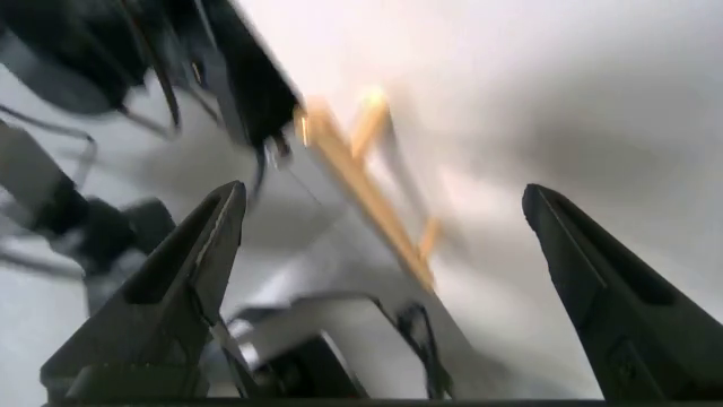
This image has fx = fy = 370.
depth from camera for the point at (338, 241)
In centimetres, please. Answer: Approximately 93.9 centimetres.
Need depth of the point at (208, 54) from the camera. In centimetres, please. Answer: Approximately 20.6 centimetres.
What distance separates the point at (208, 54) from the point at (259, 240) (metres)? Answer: Approximately 0.705 metres.
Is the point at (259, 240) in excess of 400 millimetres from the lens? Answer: Yep.
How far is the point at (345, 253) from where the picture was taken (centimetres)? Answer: Approximately 91.5 centimetres.
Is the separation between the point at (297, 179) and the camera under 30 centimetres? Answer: Nope.
